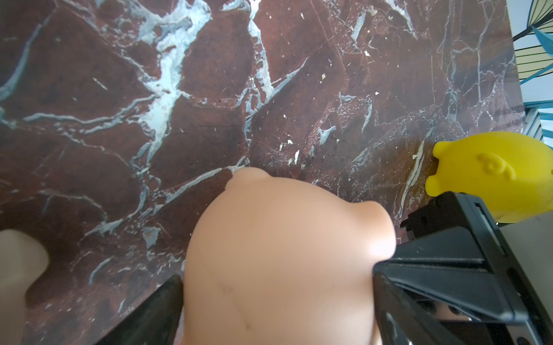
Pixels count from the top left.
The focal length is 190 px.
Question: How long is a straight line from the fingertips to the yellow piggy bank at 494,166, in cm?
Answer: About 25.1 cm.

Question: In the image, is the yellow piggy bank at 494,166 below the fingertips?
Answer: No.

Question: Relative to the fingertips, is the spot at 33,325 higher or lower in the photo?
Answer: Lower.

